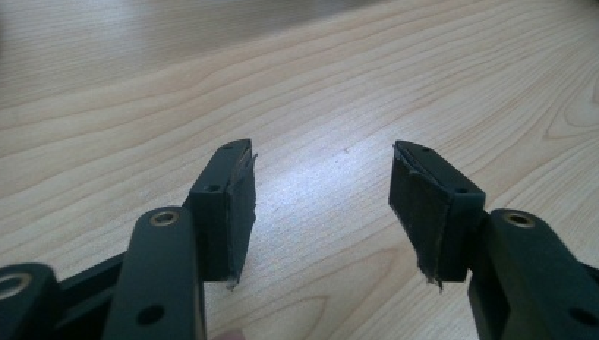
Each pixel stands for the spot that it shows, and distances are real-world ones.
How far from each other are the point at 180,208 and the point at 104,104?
0.10m

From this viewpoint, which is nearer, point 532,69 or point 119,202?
point 119,202

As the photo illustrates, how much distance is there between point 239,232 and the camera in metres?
0.09

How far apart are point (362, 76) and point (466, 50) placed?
96 mm

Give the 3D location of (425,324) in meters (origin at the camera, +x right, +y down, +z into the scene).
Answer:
(0.052, 0.064, 0.130)

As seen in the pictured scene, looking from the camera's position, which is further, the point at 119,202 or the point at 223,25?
the point at 223,25

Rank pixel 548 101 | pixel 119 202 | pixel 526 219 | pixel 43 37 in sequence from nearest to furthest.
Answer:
pixel 526 219 → pixel 119 202 → pixel 43 37 → pixel 548 101

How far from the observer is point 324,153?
161 millimetres

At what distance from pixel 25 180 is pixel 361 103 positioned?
161 mm

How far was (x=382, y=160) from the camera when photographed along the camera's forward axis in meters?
0.17

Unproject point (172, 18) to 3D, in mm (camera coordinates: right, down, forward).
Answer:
(-75, -89, 186)

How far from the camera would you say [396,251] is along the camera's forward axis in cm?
14.3

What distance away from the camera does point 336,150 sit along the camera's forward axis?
163mm

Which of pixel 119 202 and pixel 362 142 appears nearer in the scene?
pixel 119 202

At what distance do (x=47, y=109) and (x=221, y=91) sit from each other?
0.256 feet

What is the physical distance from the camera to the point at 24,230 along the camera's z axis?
0.12 metres

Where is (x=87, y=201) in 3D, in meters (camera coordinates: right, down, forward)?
(-0.085, 0.013, 0.127)

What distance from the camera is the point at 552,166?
19.0 cm

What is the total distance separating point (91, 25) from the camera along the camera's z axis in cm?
17.1

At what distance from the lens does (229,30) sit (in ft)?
0.62

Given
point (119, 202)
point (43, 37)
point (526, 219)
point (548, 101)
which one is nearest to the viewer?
point (526, 219)

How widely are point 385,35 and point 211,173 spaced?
7.19 inches

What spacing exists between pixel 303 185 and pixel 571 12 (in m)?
0.33
